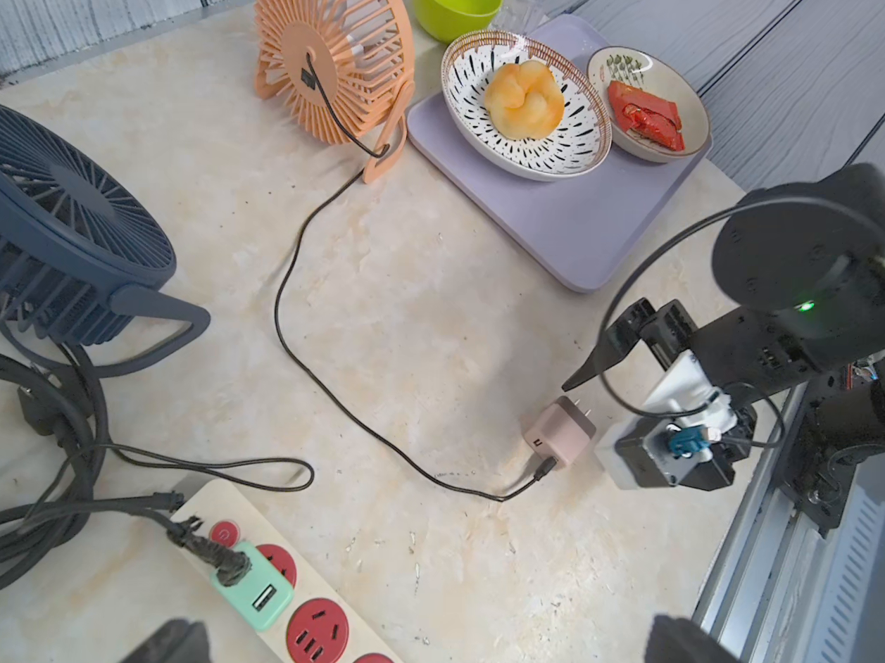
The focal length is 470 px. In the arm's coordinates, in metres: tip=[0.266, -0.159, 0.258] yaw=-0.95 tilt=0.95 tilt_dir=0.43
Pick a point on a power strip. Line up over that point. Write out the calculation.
Power strip: at (345, 662)
Where the gripper would land: (322, 618)
Offset right in the picture ≈ 0.016 m
Offset up in the picture ≈ -0.022 m
Picture right, in the arm's axes = (cos(yaw), sin(yaw)) = (cos(-0.95), sin(-0.95)) = (0.582, -0.813)
Picture up, in the arm's axes = (-sin(yaw), cos(yaw)) = (0.813, 0.582)
Move = offset right * picture right + offset up * picture up = 0.016 * (0.582, -0.813) + (-0.022) * (0.813, 0.582) = (-0.009, -0.026) m
New position = tip + move = (0.266, -0.159) + (-0.009, -0.026) = (0.257, -0.185) m
Distance to move = sqrt((-0.009)^2 + (-0.026)^2) = 0.028 m
Already lined up (within 0.02 m)? 0.028 >= 0.02, so no
